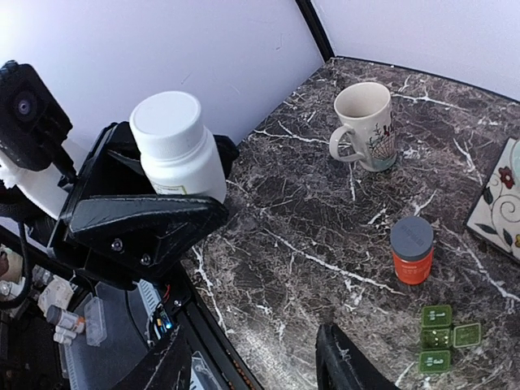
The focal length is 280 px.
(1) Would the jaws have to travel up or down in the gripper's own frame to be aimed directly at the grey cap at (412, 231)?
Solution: down
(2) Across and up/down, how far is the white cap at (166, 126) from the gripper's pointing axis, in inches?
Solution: left 1.3 inches, up 2.7 inches
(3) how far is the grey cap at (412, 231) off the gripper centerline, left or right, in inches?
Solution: right 7.0 inches
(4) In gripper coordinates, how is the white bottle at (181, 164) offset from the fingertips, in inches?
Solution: left 1.1 inches, up 2.0 inches, forward 1.6 inches
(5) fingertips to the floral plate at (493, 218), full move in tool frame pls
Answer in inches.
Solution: right 13.9 inches, down 2.9 inches, forward 7.7 inches
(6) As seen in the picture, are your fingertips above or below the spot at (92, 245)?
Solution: below
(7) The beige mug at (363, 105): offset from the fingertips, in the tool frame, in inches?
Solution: right 7.2 inches, up 1.6 inches, forward 15.2 inches
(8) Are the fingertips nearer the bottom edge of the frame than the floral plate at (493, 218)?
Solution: yes
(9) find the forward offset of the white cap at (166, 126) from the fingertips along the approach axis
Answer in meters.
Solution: 0.036 meters
